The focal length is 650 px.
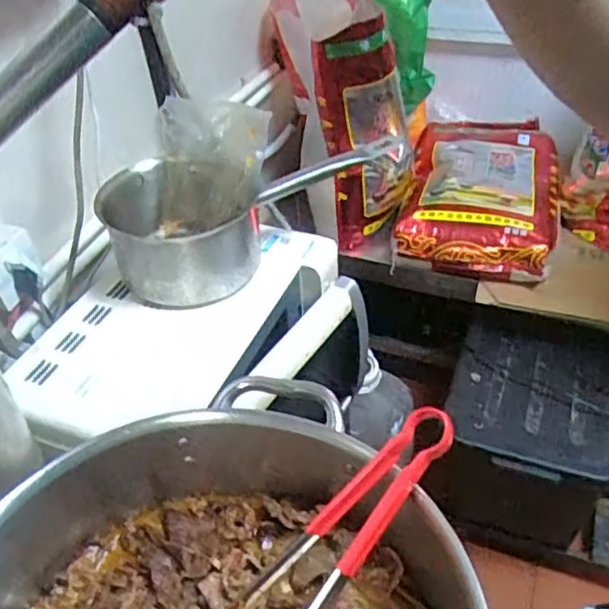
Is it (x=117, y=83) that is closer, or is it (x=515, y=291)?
(x=117, y=83)

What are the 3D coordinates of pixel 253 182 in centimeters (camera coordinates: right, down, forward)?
(-6.6, -15.9, 84.6)

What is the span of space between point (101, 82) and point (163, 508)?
961 mm

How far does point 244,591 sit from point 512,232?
1.17 meters

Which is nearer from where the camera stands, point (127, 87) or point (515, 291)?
point (127, 87)

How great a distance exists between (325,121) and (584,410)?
85.0cm

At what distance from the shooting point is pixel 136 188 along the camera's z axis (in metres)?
0.93

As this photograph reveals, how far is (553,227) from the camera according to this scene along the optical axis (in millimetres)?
1553

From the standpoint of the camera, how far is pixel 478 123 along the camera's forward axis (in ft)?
6.28

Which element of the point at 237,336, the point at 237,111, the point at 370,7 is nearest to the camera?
the point at 237,111

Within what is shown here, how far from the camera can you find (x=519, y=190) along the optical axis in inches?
62.97

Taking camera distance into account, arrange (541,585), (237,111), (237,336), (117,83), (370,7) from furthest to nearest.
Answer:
1. (370,7)
2. (541,585)
3. (117,83)
4. (237,336)
5. (237,111)

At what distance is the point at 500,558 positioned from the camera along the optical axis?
1490 mm

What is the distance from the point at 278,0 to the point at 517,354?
114.1 centimetres

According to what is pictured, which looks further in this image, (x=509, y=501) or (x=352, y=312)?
(x=509, y=501)

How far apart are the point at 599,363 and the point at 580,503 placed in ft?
1.12

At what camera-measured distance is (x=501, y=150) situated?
1790mm

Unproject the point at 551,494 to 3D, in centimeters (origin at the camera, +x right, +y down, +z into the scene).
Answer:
(58.8, 45.1, 154.0)

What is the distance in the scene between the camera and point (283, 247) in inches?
38.12

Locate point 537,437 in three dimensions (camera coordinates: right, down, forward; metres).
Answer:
(0.464, 0.266, 1.292)

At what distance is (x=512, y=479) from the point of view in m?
1.55

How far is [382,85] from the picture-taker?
1474 millimetres

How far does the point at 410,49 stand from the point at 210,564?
1.55m
